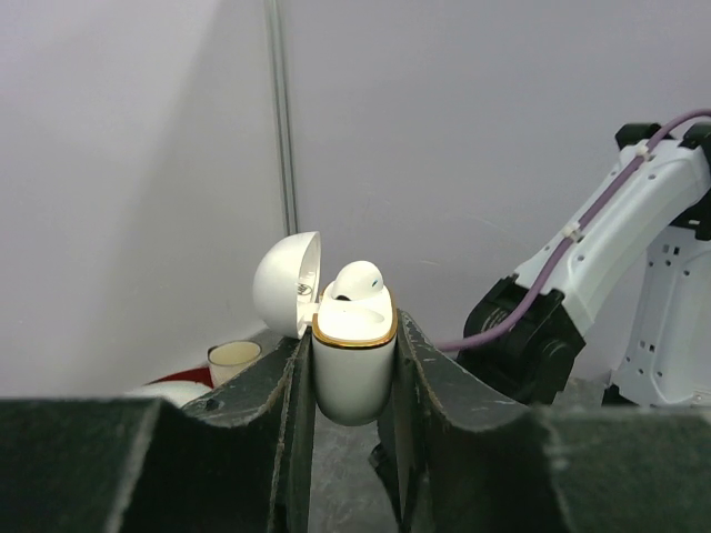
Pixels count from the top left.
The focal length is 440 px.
[request] Which is the more distant of pixel (141, 230) and pixel (34, 304)?
[reply] pixel (141, 230)
[request] Which of pixel (233, 350) and pixel (389, 252) is at the greater distance from the camera?
[reply] pixel (389, 252)
[request] Am I right that pixel (404, 98) is closer to the camera than pixel (317, 169), or not? (Y/N)
[reply] Y
[request] depth from camera for pixel (81, 341)
[reply] about 0.700 meters
[request] how far between pixel (404, 98) and pixel (81, 341)
[reply] about 0.722 meters
[request] I'd like to know the distance between pixel (389, 252) and pixel (141, 230).
[reply] about 0.494 meters
